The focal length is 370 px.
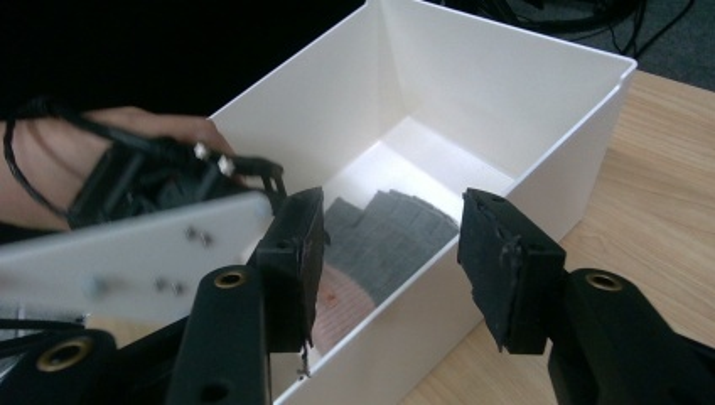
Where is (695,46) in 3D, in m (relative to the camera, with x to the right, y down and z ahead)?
(1.033, -0.475, 1.114)

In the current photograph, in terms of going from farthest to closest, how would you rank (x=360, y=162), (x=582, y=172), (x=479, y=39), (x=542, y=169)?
(x=360, y=162), (x=479, y=39), (x=582, y=172), (x=542, y=169)

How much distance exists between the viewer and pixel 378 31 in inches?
13.05

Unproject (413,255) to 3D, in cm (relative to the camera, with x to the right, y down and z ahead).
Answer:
(4.6, 4.3, 29.8)

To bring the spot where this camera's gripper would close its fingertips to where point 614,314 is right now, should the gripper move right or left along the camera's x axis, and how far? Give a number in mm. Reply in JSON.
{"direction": "right", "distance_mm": 33}

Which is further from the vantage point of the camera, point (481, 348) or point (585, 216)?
point (585, 216)

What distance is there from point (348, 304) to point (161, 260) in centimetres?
14.2

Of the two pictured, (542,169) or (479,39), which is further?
(479,39)

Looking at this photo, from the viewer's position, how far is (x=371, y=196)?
0.365 m

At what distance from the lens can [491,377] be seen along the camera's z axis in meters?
0.253

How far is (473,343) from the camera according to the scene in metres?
0.269

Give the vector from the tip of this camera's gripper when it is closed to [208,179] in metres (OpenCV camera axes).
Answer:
(-0.084, -0.018, 0.073)

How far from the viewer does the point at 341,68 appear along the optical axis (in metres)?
0.330

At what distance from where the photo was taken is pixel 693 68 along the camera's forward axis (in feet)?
3.521

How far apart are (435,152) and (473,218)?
289mm

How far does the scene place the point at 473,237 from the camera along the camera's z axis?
0.094 meters

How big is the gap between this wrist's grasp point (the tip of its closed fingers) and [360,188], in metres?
0.263

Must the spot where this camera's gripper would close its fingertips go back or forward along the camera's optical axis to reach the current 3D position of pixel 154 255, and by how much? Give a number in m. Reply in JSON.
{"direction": "forward", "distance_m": 0.030}

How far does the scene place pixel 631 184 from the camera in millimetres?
301

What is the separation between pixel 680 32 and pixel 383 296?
4.825ft

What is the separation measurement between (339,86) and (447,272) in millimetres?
224

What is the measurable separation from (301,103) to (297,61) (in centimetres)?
3.7

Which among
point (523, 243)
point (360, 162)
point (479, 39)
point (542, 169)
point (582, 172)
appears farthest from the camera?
point (360, 162)

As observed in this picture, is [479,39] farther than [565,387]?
Yes

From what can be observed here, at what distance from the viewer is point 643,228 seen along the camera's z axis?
279 mm

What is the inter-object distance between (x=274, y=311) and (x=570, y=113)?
237 mm

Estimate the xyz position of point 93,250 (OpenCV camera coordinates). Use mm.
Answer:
(-95, 18, 131)
